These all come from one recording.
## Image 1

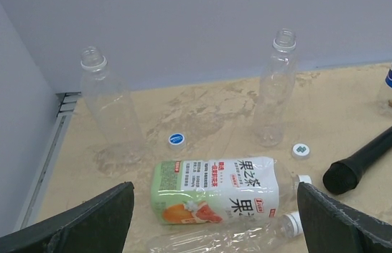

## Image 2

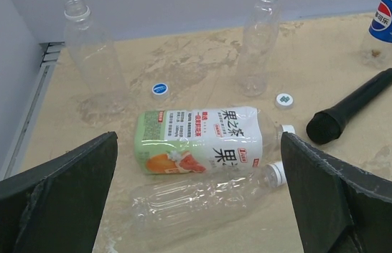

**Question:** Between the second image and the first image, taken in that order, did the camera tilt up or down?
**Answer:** up

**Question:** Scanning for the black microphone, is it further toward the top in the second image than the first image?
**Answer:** yes

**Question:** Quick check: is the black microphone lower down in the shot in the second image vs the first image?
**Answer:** no

